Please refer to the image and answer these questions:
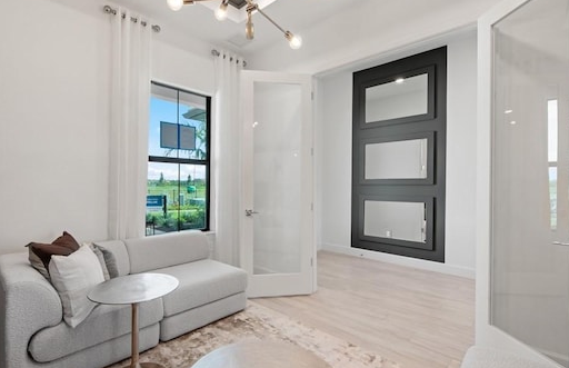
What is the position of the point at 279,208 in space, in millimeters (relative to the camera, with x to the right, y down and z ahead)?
(-72, 304, 3597)

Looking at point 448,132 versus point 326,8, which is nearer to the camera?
point 326,8

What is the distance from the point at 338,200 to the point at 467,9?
344 cm

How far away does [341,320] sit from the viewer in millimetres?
2708

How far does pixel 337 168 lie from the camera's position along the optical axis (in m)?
5.67

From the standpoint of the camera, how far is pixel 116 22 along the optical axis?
3016mm

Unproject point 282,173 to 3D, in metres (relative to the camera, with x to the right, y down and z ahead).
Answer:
(-0.03, -0.11, 3.59)

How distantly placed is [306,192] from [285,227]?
0.49 metres

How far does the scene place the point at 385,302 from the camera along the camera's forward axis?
3.16m

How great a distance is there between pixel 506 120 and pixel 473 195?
227 centimetres

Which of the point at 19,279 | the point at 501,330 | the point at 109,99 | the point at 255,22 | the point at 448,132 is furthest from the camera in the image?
the point at 448,132

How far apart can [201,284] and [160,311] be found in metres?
0.40

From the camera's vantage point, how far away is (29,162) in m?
2.46

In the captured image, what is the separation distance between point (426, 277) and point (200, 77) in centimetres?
401

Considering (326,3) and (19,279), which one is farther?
(326,3)

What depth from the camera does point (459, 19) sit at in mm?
2802

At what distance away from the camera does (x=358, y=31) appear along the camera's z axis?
345 centimetres

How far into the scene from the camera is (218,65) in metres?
4.01

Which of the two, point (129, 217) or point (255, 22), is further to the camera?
point (255, 22)

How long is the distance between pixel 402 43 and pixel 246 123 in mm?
1787

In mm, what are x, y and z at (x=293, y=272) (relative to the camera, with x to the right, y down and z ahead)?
(100, 1042, 3424)

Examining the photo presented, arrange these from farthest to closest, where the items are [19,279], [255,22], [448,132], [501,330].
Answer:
1. [448,132]
2. [255,22]
3. [501,330]
4. [19,279]

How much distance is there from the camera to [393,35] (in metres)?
3.20
